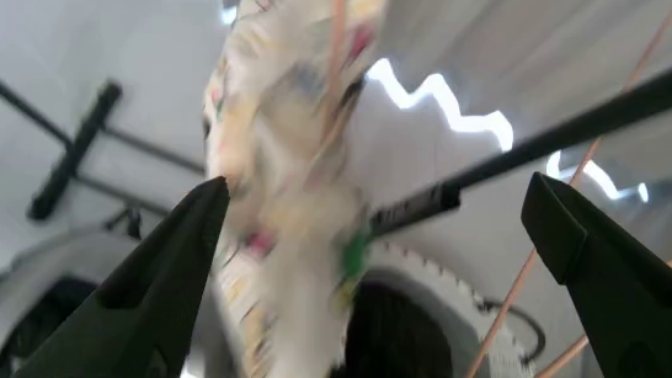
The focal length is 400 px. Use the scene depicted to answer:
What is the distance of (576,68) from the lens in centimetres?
94.7

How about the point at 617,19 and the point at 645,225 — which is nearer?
the point at 617,19

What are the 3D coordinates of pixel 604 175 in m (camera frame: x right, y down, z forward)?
(0.921, -0.047, 1.331)

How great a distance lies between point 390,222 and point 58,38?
1083 millimetres

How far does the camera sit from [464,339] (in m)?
0.91

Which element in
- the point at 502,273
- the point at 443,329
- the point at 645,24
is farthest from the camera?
the point at 502,273

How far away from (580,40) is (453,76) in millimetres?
390

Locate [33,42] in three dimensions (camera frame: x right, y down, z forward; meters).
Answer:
(-0.812, -0.394, 1.093)

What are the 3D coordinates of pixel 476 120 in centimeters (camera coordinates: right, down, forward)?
(46.9, -23.0, 131.6)

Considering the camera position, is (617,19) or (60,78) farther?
(60,78)

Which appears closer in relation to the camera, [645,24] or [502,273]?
[645,24]

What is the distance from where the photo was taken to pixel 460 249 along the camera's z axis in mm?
1233

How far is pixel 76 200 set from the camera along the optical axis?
1.04 meters

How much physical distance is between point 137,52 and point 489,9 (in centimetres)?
94.6

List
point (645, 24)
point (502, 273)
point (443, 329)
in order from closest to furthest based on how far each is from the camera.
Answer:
point (645, 24) → point (443, 329) → point (502, 273)

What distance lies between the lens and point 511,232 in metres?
1.28

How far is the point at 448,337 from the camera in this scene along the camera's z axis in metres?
0.97

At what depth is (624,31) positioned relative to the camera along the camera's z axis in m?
0.79

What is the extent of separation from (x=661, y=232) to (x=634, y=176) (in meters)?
0.19

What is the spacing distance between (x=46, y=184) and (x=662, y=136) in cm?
159.7

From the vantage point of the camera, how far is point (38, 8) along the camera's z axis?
3.643ft

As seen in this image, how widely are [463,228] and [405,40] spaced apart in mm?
597

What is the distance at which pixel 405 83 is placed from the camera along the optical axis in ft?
4.23
